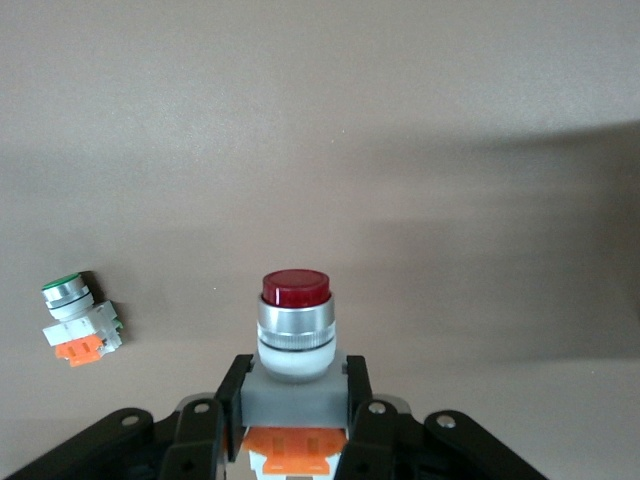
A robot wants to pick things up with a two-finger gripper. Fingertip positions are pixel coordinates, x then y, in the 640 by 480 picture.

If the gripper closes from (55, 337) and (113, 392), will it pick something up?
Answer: No

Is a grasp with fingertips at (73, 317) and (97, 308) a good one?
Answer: No

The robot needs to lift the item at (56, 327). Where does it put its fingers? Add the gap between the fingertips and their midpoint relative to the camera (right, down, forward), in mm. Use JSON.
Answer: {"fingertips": [[44, 317], [127, 305]], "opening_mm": 67, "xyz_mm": [-180, 51, 292]}

